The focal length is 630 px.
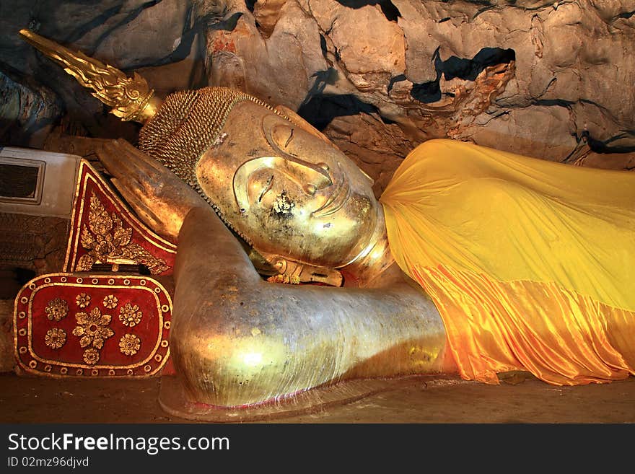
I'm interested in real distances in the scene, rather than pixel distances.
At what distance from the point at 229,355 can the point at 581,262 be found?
1.51 m

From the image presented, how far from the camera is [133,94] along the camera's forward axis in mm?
2764

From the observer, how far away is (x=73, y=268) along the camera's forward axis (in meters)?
2.43

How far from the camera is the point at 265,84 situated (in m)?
3.41

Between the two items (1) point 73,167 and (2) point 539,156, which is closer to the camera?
(1) point 73,167

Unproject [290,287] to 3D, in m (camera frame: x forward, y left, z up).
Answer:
(2.07, 0.09, -0.16)

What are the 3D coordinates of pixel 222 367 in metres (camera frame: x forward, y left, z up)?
(1.78, 0.27, -0.37)

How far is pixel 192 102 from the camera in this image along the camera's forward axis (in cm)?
280

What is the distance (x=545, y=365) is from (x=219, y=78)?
216 cm

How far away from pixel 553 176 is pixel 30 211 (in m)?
2.32

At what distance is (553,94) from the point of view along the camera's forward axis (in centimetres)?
347

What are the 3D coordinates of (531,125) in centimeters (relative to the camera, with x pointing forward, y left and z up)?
(369, -125, 65)

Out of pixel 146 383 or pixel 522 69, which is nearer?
pixel 146 383

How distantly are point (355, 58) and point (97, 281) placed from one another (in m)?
1.85

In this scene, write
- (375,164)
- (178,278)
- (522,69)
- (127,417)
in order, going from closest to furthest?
(127,417)
(178,278)
(522,69)
(375,164)

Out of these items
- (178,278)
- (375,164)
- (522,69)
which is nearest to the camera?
(178,278)

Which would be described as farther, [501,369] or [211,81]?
[211,81]

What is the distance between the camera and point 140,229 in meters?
2.50

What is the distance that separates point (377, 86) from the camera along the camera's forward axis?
3.49 metres

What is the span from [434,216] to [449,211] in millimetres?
67

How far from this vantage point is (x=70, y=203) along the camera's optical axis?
8.08 feet

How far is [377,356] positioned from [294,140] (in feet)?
3.23

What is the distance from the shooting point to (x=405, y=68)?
335 centimetres
